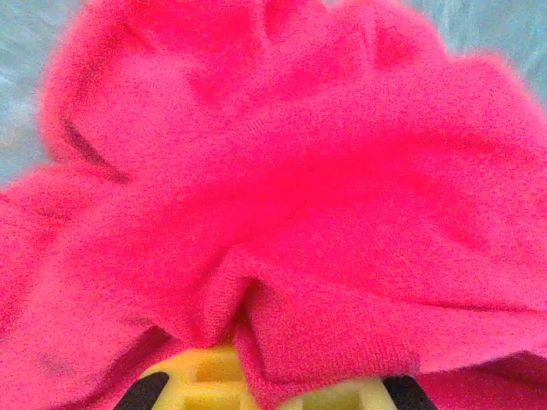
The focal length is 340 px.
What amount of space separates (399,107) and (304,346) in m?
0.088

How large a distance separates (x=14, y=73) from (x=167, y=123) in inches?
3.28

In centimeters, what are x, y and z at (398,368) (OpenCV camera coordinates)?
(2.4, 3.1, 6.3)

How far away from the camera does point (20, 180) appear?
0.515 feet

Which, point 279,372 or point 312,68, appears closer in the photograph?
point 279,372

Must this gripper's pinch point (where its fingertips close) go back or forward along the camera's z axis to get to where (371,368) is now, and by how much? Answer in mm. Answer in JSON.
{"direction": "back", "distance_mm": 30}

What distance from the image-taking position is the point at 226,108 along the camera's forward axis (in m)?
0.156

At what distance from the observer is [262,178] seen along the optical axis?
121 mm

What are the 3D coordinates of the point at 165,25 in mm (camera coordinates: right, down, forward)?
(-54, -94, 173)

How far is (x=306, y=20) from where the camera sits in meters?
0.167

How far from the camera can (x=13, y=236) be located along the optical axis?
15.2 centimetres

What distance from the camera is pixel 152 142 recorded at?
0.156 m

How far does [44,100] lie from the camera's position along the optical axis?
0.538ft

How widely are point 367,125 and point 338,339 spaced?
0.076 m

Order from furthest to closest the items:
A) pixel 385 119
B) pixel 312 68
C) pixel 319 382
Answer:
pixel 312 68 → pixel 385 119 → pixel 319 382

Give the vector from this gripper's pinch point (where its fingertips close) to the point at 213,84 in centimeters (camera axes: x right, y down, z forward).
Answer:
(-2.9, -9.5, 7.2)

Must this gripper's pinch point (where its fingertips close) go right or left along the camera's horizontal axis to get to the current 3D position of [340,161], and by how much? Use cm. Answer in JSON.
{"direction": "right", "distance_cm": 2.4}

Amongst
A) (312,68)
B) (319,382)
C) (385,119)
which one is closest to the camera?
(319,382)

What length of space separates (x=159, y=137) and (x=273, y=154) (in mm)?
65

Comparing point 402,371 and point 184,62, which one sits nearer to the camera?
point 402,371

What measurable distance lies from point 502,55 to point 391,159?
0.156 metres

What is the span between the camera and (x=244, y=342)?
0.249 feet

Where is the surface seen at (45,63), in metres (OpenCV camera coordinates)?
(-0.113, -0.072, 0.168)

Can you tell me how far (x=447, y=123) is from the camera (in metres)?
0.116

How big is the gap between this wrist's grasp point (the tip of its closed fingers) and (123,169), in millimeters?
107

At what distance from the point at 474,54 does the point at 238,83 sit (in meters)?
0.151

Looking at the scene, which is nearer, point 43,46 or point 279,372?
point 279,372
